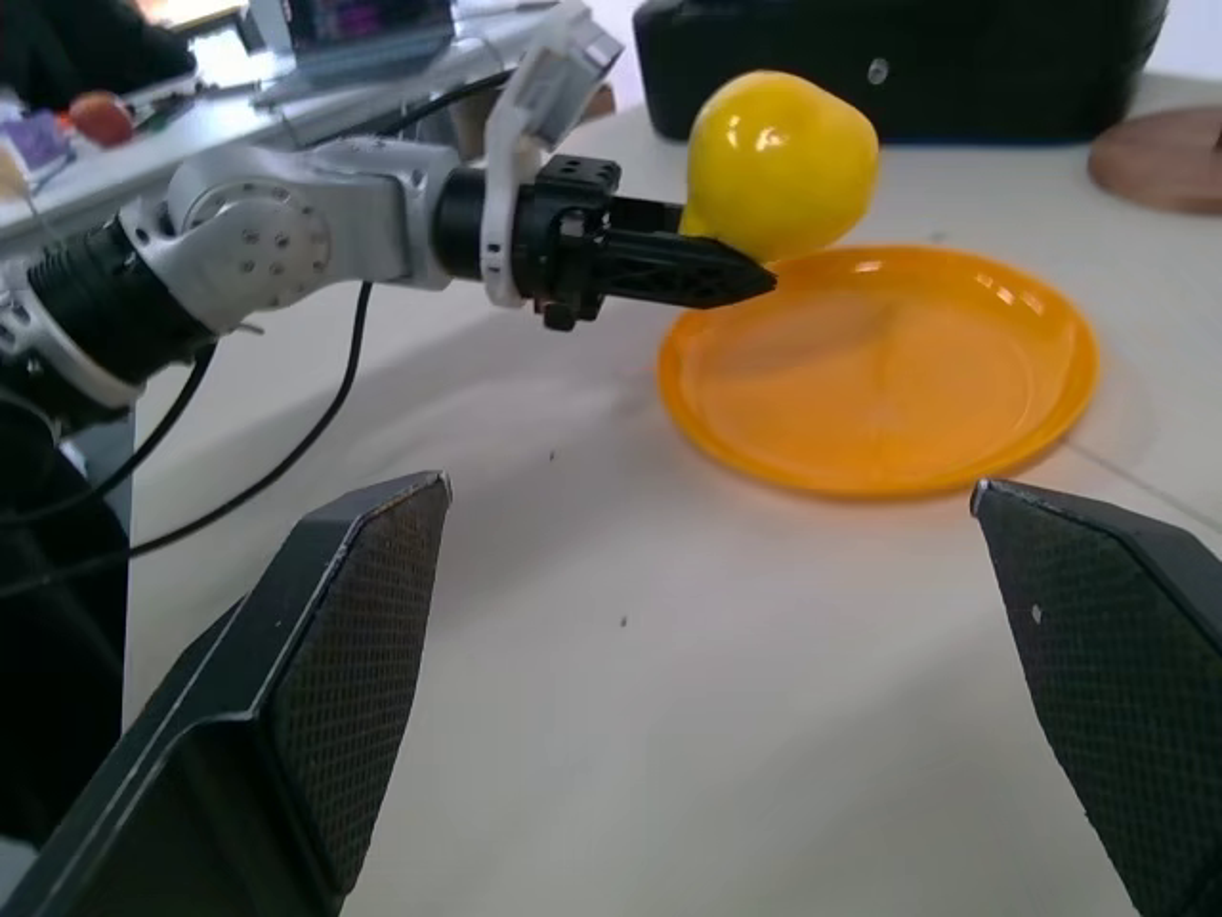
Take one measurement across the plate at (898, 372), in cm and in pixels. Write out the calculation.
Physical span ~ 18.8 cm
Opposite edges: (657, 372), (1098, 372)
Span in the image = 1098 - 657 = 441 px
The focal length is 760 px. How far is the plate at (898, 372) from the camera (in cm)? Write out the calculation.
Distance from the camera = focal length * physical span / span in the image = 760 * 18.8 / 441 = 32.4 cm
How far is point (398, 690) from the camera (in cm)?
8.1
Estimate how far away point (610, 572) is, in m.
0.310
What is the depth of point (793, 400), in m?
0.358
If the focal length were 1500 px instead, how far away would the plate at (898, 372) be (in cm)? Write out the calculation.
Distance from the camera = focal length * physical span / span in the image = 1500 * 18.8 / 441 = 63.9 cm
